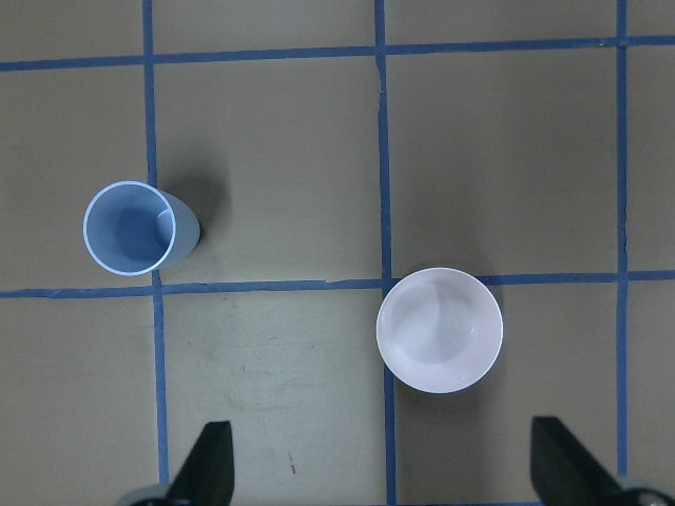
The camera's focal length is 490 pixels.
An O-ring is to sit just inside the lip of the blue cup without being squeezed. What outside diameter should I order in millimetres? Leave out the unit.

72

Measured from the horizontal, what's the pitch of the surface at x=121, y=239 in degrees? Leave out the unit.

84

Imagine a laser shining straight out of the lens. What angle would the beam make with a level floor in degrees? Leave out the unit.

87

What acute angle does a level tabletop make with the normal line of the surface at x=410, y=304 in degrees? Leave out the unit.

78

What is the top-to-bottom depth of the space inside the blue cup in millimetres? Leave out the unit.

101

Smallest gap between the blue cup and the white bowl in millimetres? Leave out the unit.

188

